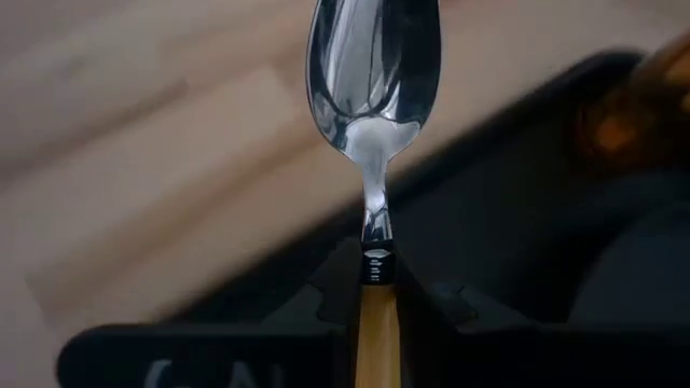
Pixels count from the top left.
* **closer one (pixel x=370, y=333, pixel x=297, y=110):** pixel x=370, y=333
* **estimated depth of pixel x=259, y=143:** 0.210 m
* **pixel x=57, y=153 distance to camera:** 0.186 m
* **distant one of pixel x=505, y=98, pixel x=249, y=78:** pixel x=505, y=98
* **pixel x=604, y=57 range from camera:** 0.277 m
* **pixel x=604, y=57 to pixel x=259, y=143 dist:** 0.279 m
